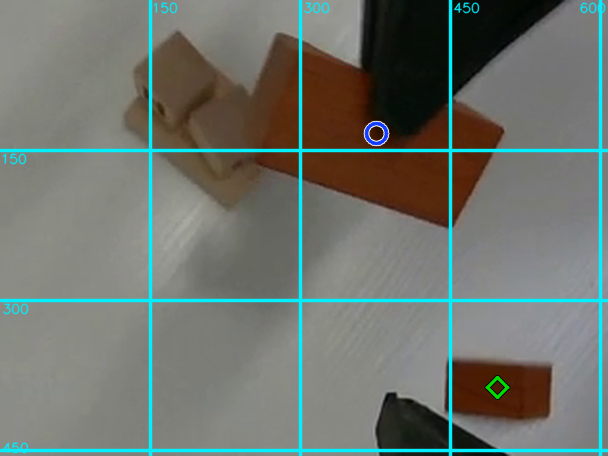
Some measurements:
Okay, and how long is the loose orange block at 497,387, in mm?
About 56 millimetres
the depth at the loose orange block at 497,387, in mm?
About 388 millimetres
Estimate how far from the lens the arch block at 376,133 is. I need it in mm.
About 192 millimetres
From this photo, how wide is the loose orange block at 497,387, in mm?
About 30 millimetres
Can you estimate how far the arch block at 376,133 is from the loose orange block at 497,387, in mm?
About 238 millimetres
